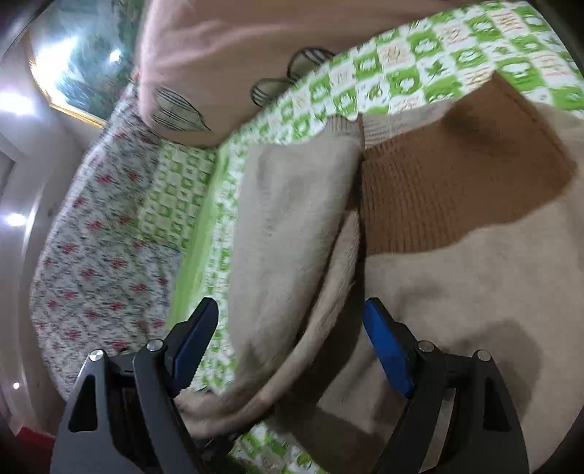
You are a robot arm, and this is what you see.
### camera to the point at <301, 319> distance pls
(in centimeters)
About 13.5 cm.

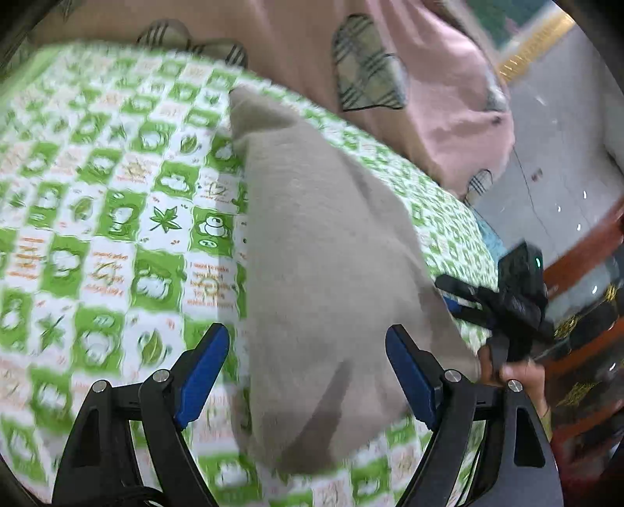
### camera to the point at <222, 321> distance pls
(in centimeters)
About 15.0 cm.

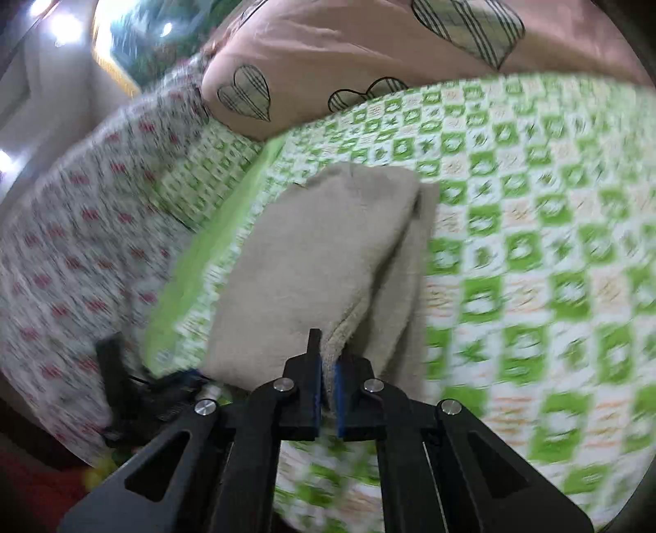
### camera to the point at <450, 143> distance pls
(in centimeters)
About 29.2 cm.

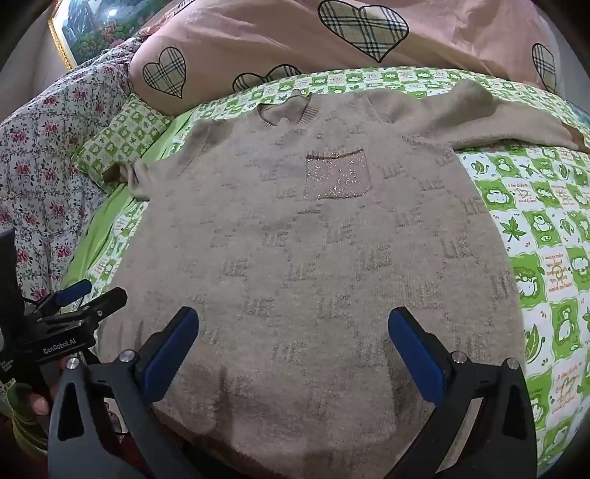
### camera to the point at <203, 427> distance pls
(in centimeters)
About 11.2 cm.

